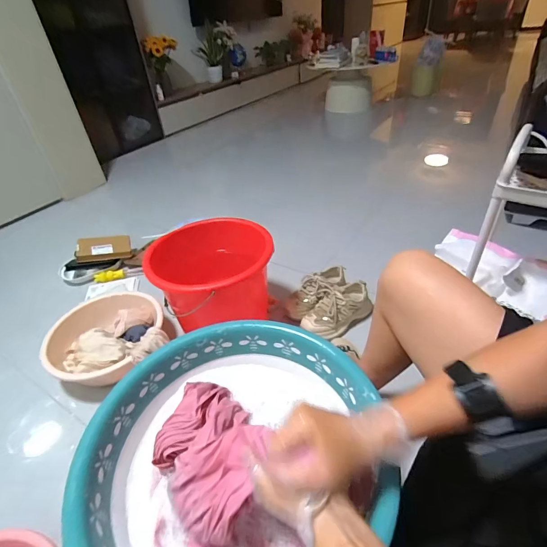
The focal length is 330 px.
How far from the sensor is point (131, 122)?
2.539 meters

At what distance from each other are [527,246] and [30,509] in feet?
5.565

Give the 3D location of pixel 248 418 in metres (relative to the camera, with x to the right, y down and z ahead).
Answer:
(-0.037, 0.214, 0.494)

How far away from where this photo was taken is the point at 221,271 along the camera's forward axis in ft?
3.468

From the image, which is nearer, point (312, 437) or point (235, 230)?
point (312, 437)

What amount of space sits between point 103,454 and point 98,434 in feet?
0.080

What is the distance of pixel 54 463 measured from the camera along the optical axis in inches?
30.24

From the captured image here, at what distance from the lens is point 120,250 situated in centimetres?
138.7

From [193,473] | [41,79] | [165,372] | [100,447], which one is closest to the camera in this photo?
[193,473]

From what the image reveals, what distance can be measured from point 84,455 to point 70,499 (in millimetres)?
46

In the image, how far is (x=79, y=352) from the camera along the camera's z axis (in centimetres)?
92.2

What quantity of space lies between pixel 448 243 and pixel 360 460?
0.558 meters

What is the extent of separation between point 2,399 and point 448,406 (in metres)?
1.131

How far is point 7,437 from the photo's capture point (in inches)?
33.34

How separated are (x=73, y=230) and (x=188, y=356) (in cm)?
193.7

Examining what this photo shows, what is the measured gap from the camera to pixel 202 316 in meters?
0.958

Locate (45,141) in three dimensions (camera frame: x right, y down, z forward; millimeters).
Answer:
(-1216, -702, 1787)

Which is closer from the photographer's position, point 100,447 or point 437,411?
point 437,411

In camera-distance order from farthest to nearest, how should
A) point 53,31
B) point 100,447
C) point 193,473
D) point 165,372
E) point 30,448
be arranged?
point 53,31 > point 30,448 > point 165,372 > point 100,447 > point 193,473

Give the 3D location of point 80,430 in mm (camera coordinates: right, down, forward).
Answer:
(-475, 386, 822)

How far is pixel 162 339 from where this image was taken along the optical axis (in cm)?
90.5

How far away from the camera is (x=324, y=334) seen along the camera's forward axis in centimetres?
96.2

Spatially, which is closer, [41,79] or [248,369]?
[248,369]
